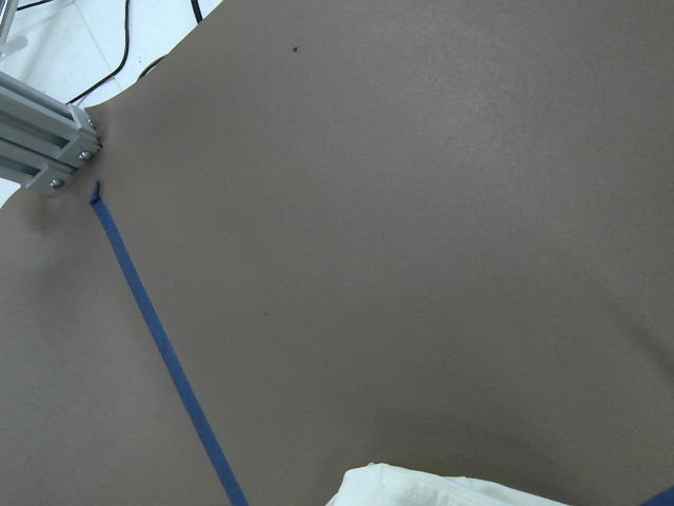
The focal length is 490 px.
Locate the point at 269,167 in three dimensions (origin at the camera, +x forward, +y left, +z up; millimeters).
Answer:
(321, 46, 56)

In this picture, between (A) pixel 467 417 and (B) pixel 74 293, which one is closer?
(A) pixel 467 417

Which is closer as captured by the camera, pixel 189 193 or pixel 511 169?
pixel 511 169

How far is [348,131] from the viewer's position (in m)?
0.30

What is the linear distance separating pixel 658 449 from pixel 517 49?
0.22 meters

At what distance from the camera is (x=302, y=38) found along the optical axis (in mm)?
331

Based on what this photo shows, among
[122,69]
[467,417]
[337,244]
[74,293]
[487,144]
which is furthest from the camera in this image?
[122,69]

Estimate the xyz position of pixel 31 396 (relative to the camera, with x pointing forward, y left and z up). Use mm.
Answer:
(360, 228, -108)

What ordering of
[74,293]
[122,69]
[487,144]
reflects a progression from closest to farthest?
[487,144] → [74,293] → [122,69]

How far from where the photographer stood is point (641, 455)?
0.22 metres

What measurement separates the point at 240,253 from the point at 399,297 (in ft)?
0.36

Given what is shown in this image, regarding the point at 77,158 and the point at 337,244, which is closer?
the point at 337,244

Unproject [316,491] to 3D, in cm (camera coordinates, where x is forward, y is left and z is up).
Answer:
(27.0, 1.2, -13.3)

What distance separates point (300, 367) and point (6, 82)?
26.0 cm

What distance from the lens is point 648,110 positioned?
24.5 centimetres

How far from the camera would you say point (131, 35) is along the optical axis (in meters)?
0.55

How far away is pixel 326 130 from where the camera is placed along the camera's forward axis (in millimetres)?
311

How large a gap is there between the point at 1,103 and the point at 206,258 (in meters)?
0.16

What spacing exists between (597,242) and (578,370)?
6.4 centimetres

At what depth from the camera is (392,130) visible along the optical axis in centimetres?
29.5

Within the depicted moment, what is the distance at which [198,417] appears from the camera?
30.6 centimetres

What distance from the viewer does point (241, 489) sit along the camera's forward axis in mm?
287

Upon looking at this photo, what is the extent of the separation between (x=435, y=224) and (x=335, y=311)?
7.7cm
